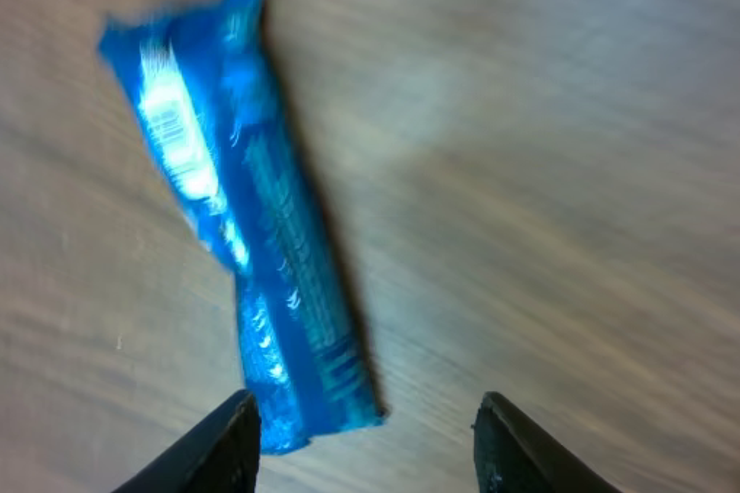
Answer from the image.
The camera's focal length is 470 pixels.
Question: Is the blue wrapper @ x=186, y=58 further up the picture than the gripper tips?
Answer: Yes.

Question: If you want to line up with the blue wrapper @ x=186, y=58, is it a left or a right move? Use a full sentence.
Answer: To line up with the blue wrapper @ x=186, y=58, the gripper must shift left.

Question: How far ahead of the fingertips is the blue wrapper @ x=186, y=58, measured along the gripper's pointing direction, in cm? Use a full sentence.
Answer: The blue wrapper @ x=186, y=58 lies ahead of the gripper tips, along the gripper axis, by 10.4 cm.

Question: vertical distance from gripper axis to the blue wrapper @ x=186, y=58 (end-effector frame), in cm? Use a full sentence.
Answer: In the tool frame, the up-or-down offset from the tool line to the blue wrapper @ x=186, y=58 is 6.2 cm up.

